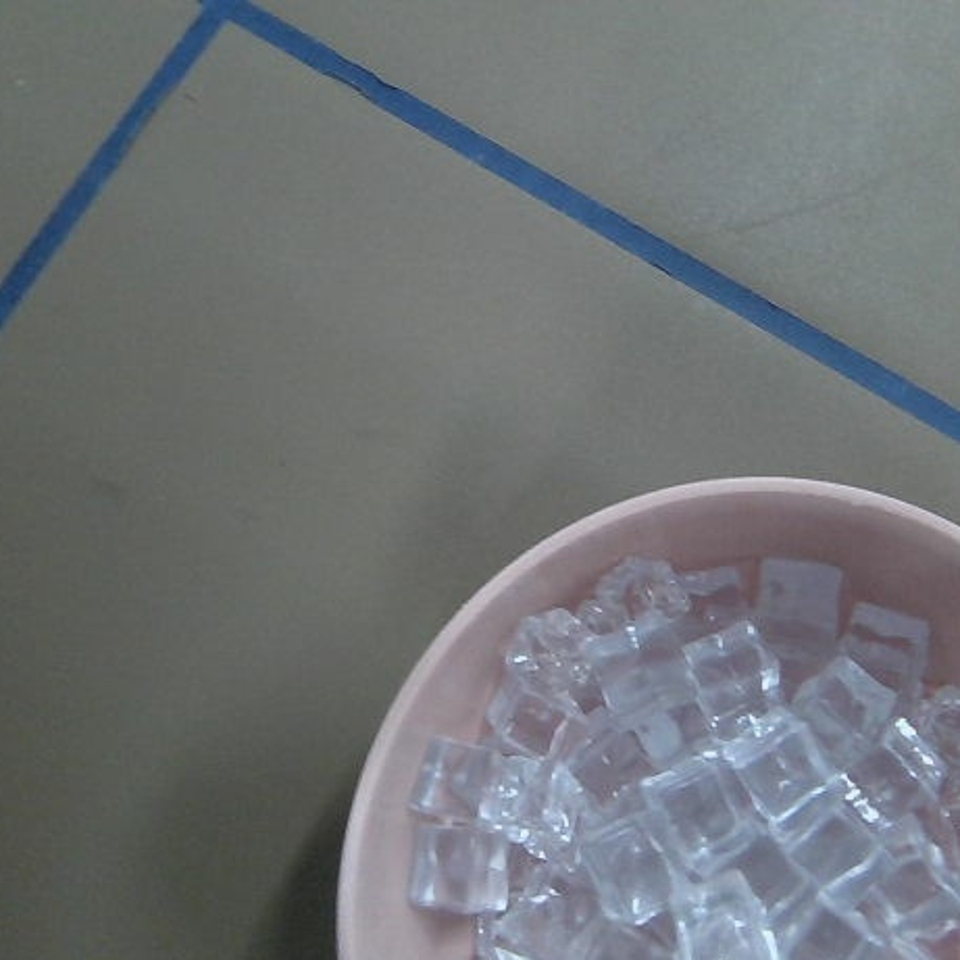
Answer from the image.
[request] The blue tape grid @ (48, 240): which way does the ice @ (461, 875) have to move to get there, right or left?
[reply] Left.
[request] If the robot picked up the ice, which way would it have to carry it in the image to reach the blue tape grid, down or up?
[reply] Up.
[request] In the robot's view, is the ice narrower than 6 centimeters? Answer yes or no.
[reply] Yes.
